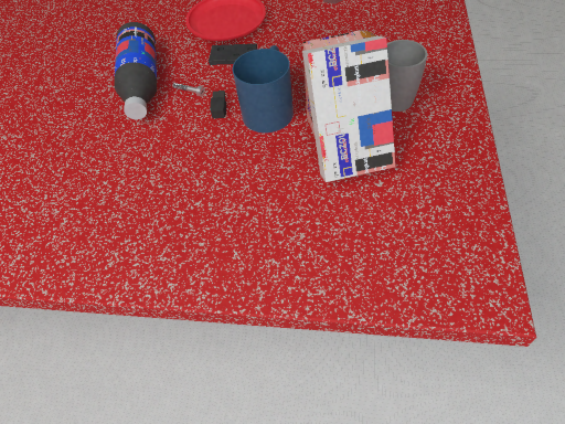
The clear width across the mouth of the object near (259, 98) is 72 mm.
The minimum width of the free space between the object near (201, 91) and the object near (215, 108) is 20 mm.
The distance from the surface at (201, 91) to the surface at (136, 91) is 95 mm.
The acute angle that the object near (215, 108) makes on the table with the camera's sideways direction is 88°.
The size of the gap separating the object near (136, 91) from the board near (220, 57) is 81 mm.
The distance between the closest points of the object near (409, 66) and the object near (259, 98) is 118 mm.
